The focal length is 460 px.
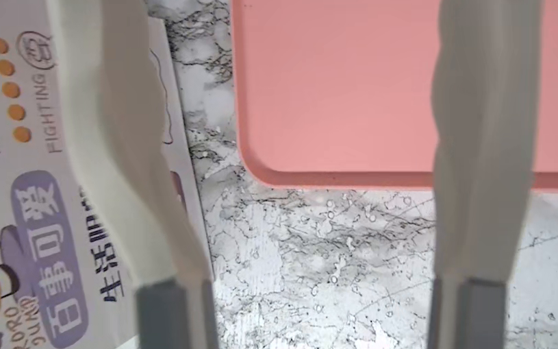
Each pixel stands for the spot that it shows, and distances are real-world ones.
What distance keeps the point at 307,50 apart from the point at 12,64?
0.605 feet

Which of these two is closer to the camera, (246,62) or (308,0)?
(308,0)

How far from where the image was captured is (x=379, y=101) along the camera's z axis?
0.32 metres

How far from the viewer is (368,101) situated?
1.069 feet

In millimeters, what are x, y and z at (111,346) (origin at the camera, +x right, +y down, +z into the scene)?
(-103, 101, 300)

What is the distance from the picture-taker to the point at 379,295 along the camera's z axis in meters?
0.34

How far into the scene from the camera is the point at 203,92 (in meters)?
0.39

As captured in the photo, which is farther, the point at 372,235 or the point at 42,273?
the point at 372,235

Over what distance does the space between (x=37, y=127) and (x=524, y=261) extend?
0.31 meters

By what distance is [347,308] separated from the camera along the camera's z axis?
13.85 inches

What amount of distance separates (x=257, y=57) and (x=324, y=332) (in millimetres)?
209

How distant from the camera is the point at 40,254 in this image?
268 millimetres

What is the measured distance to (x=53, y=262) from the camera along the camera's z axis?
274 millimetres

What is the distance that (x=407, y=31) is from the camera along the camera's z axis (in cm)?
30.9

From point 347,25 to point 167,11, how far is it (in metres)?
0.16

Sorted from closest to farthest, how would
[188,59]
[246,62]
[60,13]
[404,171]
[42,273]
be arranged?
[60,13] < [42,273] < [404,171] < [246,62] < [188,59]

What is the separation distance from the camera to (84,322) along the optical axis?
285 millimetres

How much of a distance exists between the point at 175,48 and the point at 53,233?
18.5 cm

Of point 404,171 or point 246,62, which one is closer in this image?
point 404,171

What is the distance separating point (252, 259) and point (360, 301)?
0.10 metres

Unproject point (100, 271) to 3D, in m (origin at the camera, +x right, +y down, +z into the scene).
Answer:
(-0.109, 0.056, 0.299)

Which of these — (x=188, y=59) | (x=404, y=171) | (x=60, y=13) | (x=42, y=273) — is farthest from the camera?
(x=188, y=59)

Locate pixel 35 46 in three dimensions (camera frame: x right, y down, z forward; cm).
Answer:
(-14.0, -7.0, 28.8)
